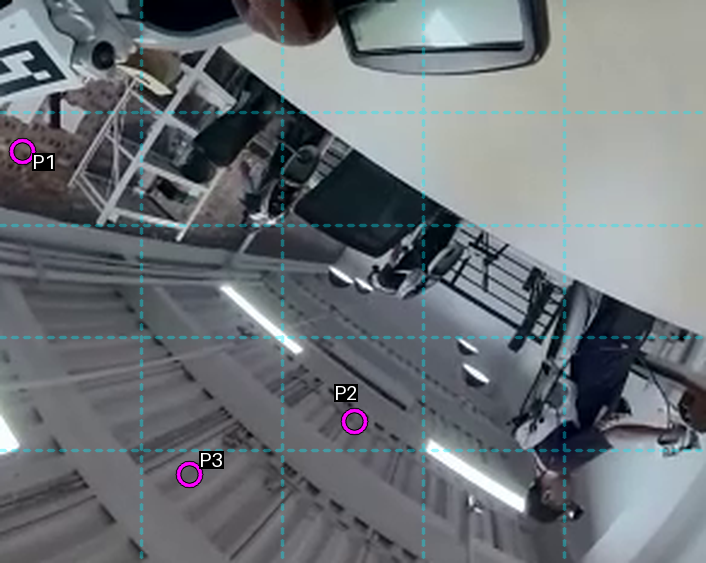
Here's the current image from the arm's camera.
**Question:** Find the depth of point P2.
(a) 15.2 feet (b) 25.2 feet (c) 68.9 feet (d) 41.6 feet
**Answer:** a

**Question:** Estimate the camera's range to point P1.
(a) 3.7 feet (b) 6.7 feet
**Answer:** b

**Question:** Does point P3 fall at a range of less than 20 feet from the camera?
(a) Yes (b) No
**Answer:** a

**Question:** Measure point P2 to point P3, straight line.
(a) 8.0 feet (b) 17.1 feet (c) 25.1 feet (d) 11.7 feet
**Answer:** a

